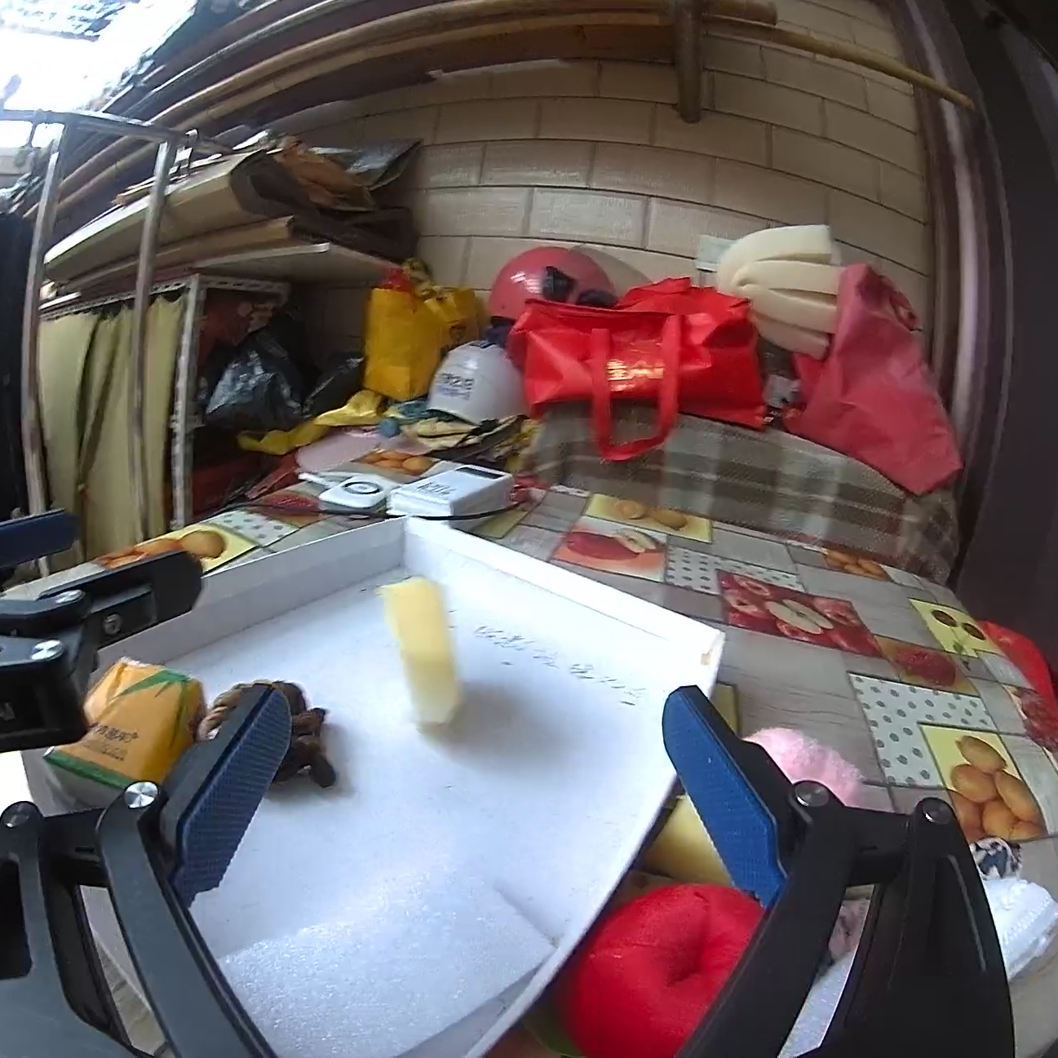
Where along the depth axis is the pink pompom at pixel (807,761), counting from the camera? Approximately 15.1 cm.
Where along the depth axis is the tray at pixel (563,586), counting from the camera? Approximately 31.8 cm.
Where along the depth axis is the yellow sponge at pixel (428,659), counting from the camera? Approximately 21.9 cm.
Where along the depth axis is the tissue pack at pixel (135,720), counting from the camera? Approximately 16.4 cm.
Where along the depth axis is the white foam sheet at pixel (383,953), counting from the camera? Approximately 11.2 cm.
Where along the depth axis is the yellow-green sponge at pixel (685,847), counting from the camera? Approximately 14.7 cm.
